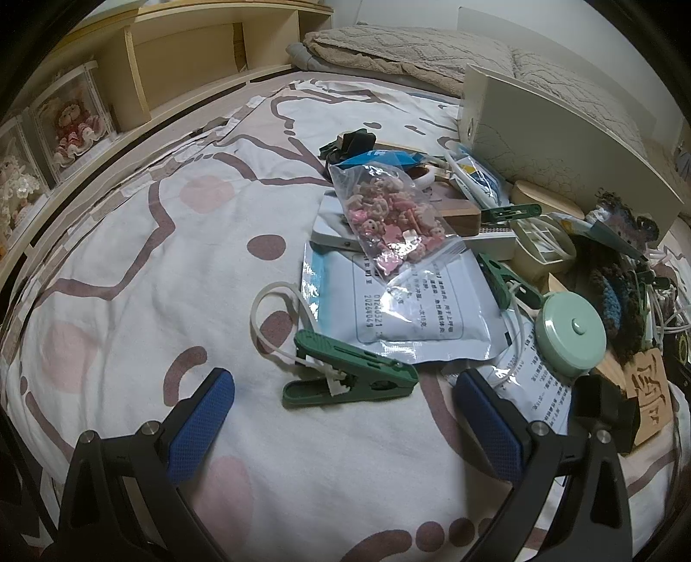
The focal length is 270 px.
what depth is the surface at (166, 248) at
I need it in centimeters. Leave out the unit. 13.8
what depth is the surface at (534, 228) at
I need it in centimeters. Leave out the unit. 14.5
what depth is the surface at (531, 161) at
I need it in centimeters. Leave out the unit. 17.8
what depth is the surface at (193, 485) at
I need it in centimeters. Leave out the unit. 6.9
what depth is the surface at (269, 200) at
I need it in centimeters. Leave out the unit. 17.5
